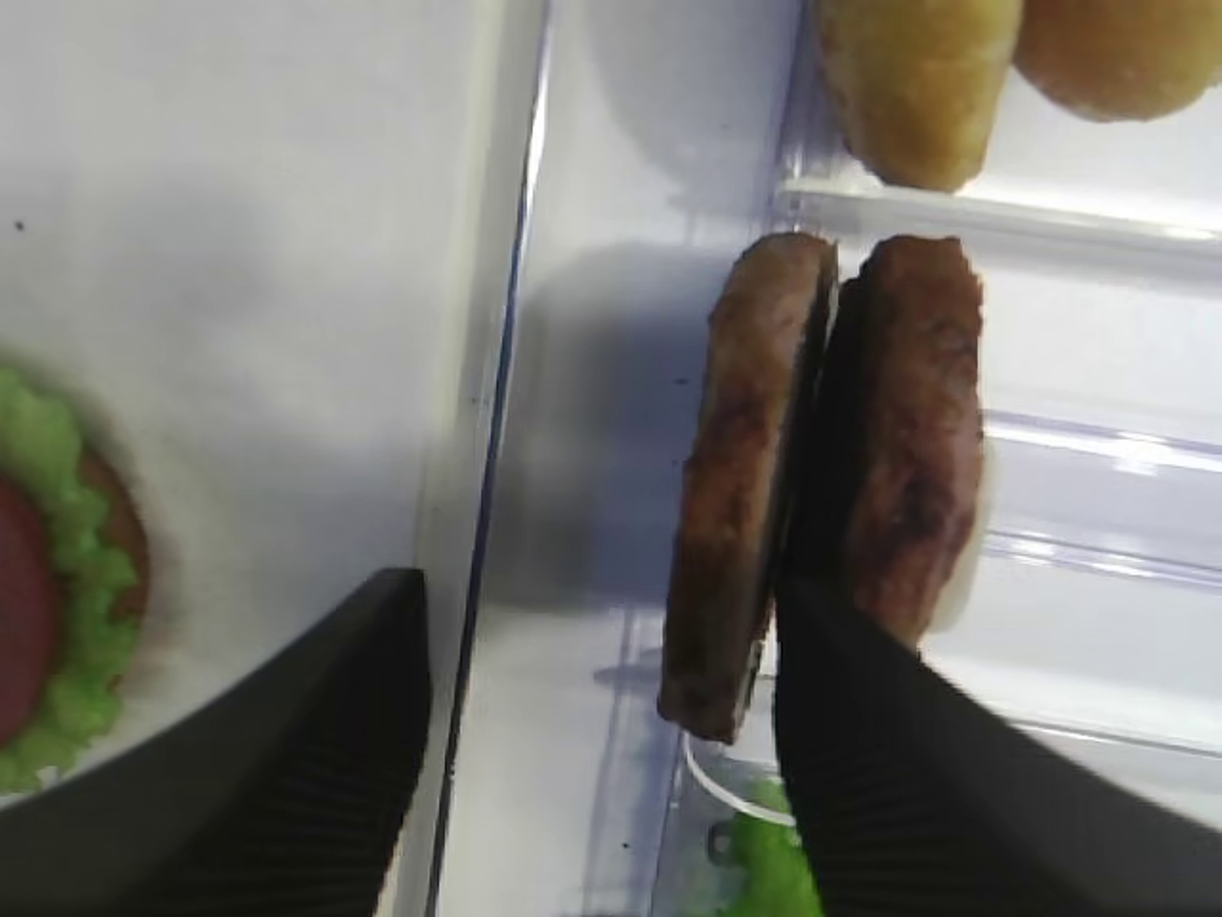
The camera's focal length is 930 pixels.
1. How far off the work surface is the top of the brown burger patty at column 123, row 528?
22mm
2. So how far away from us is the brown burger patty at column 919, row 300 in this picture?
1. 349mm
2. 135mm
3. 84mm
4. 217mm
2
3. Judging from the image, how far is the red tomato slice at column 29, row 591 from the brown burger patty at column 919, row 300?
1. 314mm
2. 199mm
2
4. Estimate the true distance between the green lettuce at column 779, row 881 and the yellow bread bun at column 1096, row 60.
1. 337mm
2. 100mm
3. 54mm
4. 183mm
4
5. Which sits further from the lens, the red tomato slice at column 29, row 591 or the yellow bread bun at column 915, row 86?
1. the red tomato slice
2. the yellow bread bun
1
